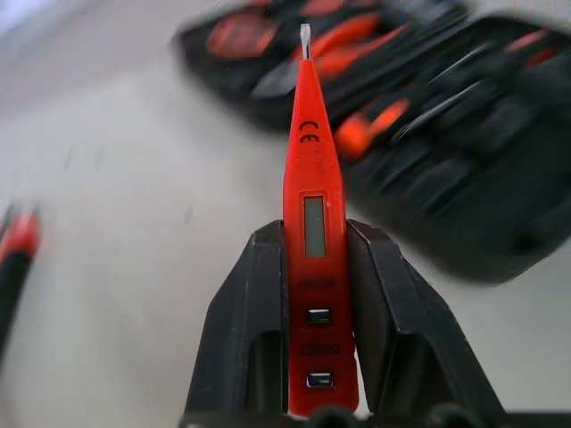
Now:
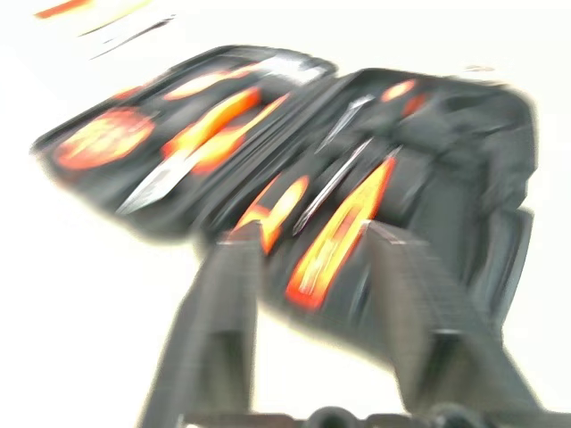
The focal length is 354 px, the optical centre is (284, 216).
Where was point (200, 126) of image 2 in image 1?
[320, 40]
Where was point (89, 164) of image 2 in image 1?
[224, 55]
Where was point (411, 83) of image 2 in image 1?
[540, 38]
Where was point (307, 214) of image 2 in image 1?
[402, 131]
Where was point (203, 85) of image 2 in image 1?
[332, 5]
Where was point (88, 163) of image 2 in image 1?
[223, 54]
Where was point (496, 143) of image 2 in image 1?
out of view
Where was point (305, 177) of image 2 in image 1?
[408, 102]
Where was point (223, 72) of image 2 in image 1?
out of view
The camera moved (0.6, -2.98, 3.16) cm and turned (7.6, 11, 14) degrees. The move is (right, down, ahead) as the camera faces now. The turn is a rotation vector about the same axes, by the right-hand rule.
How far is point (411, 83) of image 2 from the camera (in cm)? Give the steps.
In image 1: (540, 38)
Lens distortion: too large to triangulate
Depth by eye ≈ 28.1 cm
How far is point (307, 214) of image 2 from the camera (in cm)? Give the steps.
In image 1: (402, 131)
Lens distortion: small
With the camera's turn undone = (402, 131) rotated by (-7.6, -11, -14) degrees = (312, 165)
Shift in y = 165 − 214 = -49 px
Pixels from centre = 165 − 216 = -51 px
Depth = (focal length × move down − pixels from centre × move ahead) / shift = (354 × (-2.98) − (-51) × 3.16) / (-49) = (-1054.92 − (-161.16)) / (-49) = -893.76 / (-49) = 18.2 cm
